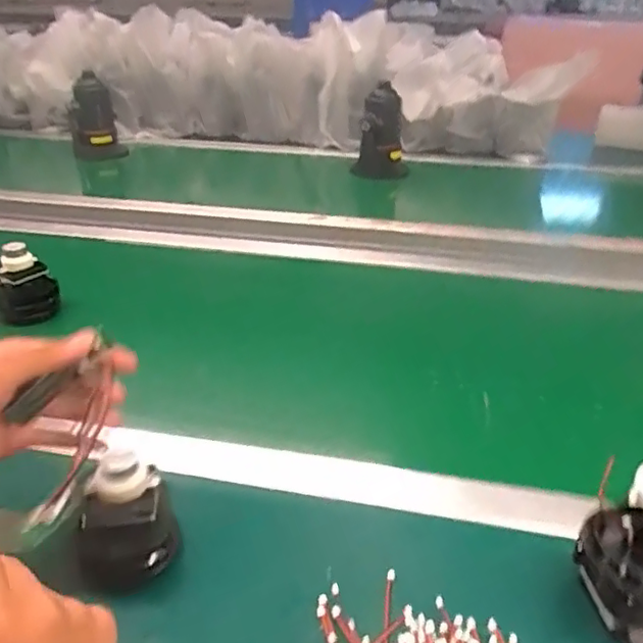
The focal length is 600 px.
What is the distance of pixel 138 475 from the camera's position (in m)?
0.386

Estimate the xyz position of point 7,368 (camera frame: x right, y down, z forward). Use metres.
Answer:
(-0.194, 0.029, 0.370)

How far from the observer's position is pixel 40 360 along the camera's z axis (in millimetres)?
378

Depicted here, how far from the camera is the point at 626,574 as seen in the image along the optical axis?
343 millimetres

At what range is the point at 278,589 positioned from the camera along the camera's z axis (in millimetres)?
399

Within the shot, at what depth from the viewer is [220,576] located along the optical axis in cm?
40.8

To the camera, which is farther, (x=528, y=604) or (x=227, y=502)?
(x=227, y=502)

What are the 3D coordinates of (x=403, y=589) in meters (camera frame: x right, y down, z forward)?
(0.054, 0.177, 0.396)

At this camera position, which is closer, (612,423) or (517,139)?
(612,423)

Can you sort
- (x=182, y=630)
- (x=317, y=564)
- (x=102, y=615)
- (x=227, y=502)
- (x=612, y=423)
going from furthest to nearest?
(x=612, y=423) → (x=227, y=502) → (x=317, y=564) → (x=182, y=630) → (x=102, y=615)

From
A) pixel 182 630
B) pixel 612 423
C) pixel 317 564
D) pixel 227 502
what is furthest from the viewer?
pixel 612 423

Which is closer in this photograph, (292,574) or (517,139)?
(292,574)

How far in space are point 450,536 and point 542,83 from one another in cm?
100.8

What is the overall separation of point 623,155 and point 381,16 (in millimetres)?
664

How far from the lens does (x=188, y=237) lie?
0.917m

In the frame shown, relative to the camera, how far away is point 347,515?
17.58 inches

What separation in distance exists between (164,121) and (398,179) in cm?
63.5

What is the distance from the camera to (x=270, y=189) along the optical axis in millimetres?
1319

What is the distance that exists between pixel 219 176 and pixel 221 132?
14.5 centimetres

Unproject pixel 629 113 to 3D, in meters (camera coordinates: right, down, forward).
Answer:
(0.717, -0.484, 1.396)

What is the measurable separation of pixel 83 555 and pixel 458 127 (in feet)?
3.902

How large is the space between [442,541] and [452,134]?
3.568 feet

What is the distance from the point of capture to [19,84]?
4.307 ft
